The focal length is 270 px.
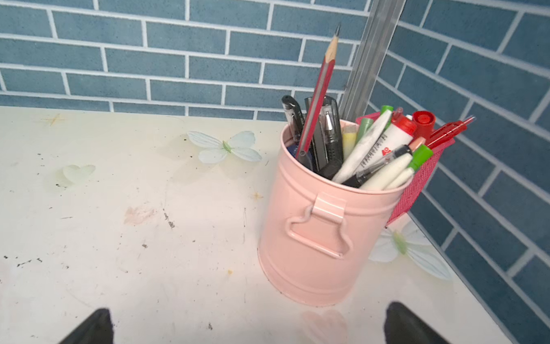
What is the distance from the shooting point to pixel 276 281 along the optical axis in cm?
24.1

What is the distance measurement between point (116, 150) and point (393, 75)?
0.438 metres

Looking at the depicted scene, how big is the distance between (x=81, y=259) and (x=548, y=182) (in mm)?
417

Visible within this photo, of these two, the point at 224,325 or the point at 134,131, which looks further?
the point at 134,131

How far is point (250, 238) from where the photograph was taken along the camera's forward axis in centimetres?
28.0

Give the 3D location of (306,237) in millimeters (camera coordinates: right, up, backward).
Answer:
(21, -43, -200)

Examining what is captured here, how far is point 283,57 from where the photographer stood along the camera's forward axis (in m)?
0.468

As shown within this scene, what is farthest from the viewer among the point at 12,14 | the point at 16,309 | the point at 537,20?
the point at 12,14

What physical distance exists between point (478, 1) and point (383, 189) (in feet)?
0.971

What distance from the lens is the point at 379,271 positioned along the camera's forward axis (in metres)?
0.287

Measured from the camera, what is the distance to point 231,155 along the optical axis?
1.277ft

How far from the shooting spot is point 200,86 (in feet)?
1.502

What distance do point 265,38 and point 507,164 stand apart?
0.344 m

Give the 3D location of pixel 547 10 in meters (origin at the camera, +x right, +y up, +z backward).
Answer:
(0.243, 0.138, -0.276)

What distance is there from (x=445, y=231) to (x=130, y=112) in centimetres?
49.8

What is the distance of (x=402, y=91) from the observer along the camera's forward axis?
449 millimetres

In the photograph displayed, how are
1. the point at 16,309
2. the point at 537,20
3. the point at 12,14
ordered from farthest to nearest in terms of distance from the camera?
1. the point at 12,14
2. the point at 537,20
3. the point at 16,309

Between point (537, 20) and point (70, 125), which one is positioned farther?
point (70, 125)

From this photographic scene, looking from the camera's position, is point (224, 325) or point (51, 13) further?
point (51, 13)

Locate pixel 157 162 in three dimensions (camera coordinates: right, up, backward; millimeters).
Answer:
(-155, 12, -341)

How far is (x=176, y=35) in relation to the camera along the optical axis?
40.3cm

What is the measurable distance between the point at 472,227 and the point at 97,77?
55.0 cm

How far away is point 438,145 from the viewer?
31.2cm
